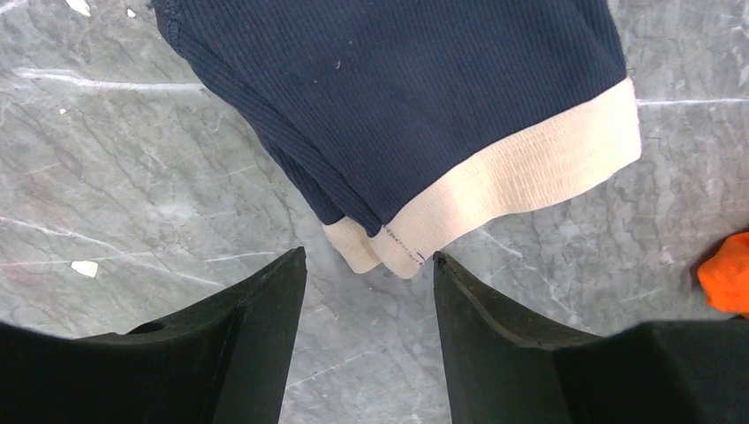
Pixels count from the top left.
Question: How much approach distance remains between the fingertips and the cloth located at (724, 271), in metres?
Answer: around 0.033m

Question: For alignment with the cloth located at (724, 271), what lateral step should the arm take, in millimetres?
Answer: 203mm to the right

